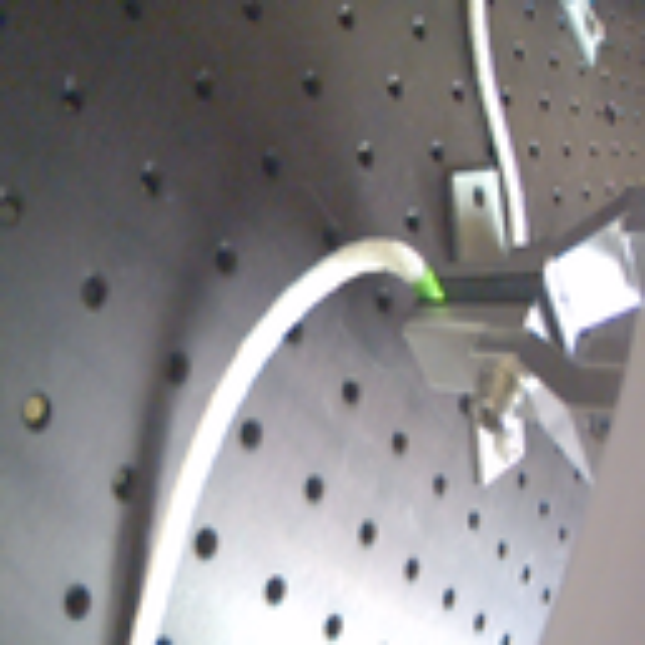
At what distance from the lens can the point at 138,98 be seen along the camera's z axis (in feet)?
0.39

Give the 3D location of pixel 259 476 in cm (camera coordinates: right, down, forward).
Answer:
(-1.6, 3.1, 13.8)

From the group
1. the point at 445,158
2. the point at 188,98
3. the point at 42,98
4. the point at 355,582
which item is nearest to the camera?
the point at 42,98

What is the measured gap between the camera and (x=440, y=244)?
7.18 inches

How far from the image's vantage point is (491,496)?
0.20 metres

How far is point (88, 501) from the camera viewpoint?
0.11 meters

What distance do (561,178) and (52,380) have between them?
0.756ft

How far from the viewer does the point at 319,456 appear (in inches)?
5.89

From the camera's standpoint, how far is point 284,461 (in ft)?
0.47

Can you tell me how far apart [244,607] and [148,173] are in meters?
0.09

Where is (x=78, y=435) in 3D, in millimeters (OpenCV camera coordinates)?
(-54, 19, 110)

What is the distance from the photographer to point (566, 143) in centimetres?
24.5

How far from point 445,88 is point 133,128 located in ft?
0.39

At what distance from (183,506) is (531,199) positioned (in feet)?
0.59

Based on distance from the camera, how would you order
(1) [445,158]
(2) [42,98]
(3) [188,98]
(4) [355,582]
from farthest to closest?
(1) [445,158] → (4) [355,582] → (3) [188,98] → (2) [42,98]

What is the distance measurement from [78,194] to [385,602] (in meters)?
0.13

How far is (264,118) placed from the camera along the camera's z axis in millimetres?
141

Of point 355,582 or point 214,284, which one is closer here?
point 214,284

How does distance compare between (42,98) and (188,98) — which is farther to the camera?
(188,98)

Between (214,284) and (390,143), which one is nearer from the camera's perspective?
(214,284)

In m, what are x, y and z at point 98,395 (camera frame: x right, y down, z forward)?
(-0.050, 0.013, 0.113)

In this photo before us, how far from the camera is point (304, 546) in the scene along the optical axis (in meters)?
0.15

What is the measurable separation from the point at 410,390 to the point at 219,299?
0.07 m
